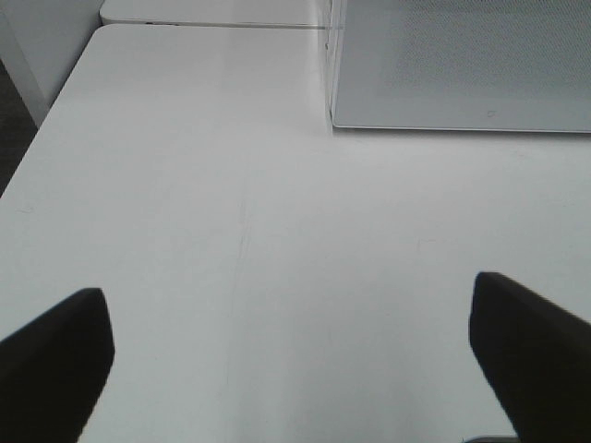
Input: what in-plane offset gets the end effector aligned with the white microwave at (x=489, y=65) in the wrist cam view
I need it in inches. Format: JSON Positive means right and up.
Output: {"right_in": 8.1, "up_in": 1.4}
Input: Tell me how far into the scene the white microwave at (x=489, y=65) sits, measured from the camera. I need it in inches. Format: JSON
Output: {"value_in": 18.5}
